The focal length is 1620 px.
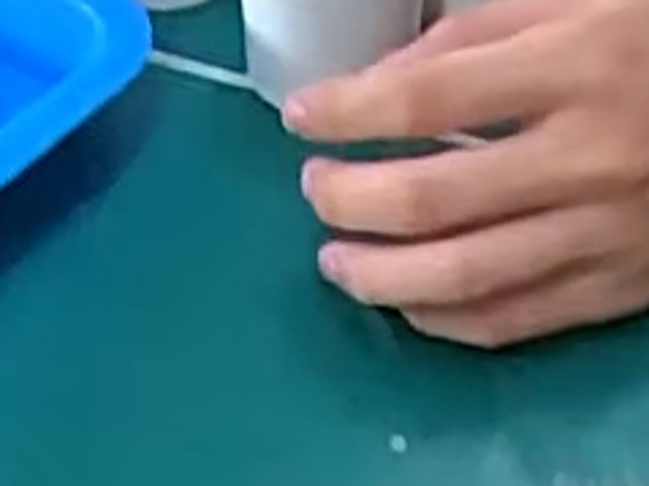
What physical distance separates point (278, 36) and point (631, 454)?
0.499ft

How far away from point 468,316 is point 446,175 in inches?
1.47

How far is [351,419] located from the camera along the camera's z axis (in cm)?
40.0

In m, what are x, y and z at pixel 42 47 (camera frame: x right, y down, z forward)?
(-0.081, -0.056, 0.469)

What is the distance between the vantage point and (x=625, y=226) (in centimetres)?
38.3

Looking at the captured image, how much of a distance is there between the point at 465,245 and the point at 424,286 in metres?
0.014

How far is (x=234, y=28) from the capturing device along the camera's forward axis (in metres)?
0.486

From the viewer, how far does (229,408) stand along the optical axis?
40.6 cm

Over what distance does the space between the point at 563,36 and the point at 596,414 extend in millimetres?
92

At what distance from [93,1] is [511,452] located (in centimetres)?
17.9

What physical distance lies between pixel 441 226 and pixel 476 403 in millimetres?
46

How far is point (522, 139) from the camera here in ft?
1.228

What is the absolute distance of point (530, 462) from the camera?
380 millimetres

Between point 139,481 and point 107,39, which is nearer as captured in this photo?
point 139,481

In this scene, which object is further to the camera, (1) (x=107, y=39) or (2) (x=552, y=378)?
(1) (x=107, y=39)

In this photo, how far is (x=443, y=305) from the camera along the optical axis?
1.266 ft

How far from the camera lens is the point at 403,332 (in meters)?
0.404

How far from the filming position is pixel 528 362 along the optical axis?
1.309 ft

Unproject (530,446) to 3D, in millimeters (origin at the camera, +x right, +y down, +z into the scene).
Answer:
(49, 48, 383)

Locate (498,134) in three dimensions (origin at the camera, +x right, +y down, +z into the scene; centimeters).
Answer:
(4.1, -2.6, 38.1)
